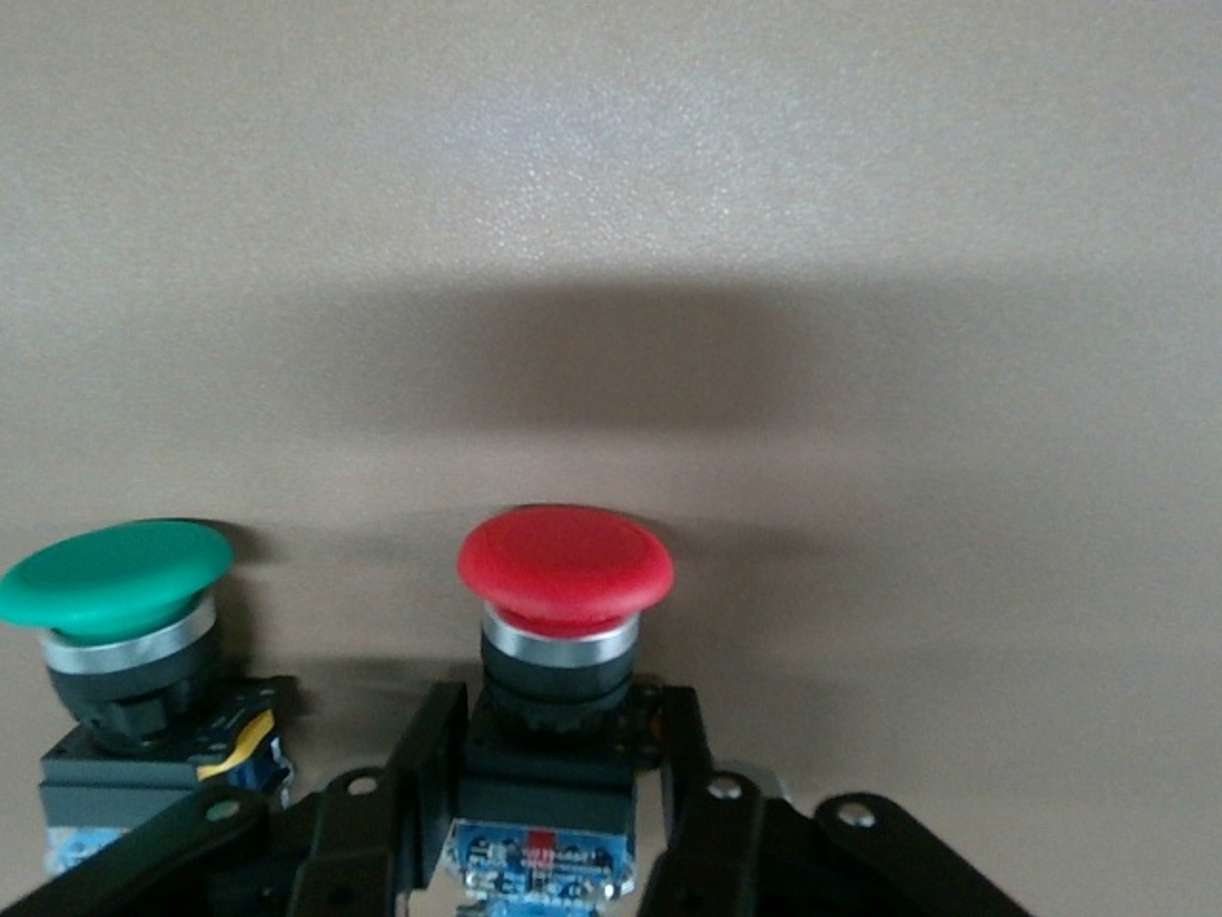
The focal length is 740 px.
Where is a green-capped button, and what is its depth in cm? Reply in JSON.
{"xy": [111, 583], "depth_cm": 13.4}
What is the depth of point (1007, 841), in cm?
16.4
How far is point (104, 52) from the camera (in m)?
0.136
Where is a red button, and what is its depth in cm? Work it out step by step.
Location: (566, 572)
Opposite edges: (459, 572), (673, 572)
Size in the image = 673 - 459 = 214 px
Physical size ≈ 3.9 cm
Distance from the camera = focal length × physical size / size in the image = 740 × 3.9 / 214 = 13.5 cm
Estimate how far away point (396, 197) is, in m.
0.139
